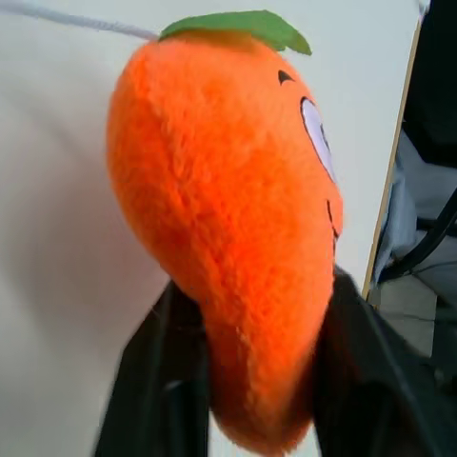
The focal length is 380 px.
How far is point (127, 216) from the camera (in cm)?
6.6
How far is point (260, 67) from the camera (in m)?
0.074
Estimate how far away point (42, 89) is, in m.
0.140
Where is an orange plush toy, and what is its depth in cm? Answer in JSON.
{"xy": [219, 157], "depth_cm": 6.1}
